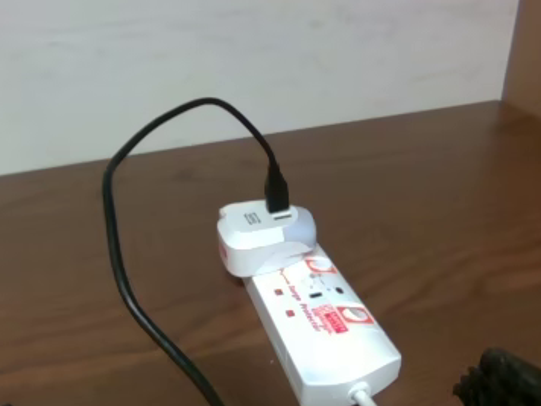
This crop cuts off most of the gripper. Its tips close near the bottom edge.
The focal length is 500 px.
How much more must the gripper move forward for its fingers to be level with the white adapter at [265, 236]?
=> 0.240 m
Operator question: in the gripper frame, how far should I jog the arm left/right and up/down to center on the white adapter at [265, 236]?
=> 0.036 m right, then 0.081 m down
